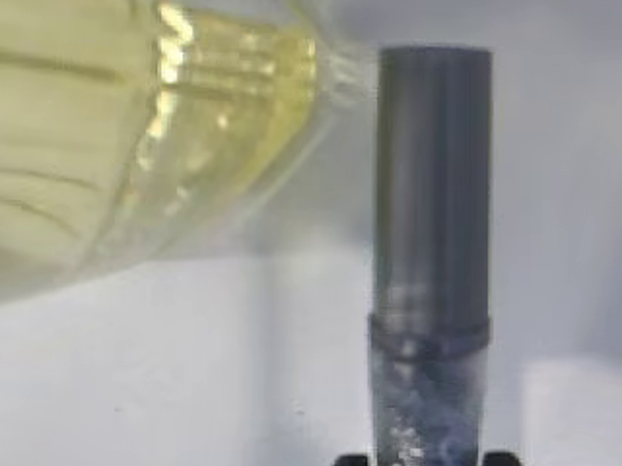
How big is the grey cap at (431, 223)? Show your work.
Actual size ≈ 3.1 cm
Edge pixels: (429, 336), (436, 47)
Size in pixels = √((436 - 429)² + (336 - 47)²) = 289 px
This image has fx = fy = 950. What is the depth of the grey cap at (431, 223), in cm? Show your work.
Depth = focal length × actual size / size in pixels = 950 × 3.1 / 289 = 10.2 cm
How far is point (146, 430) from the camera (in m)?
0.19
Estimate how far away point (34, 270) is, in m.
0.18
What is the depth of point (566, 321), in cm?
16.5
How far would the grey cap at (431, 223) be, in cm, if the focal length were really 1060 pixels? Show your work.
Depth = focal length × actual size / size in pixels = 1060 × 3.1 / 289 = 11.4 cm
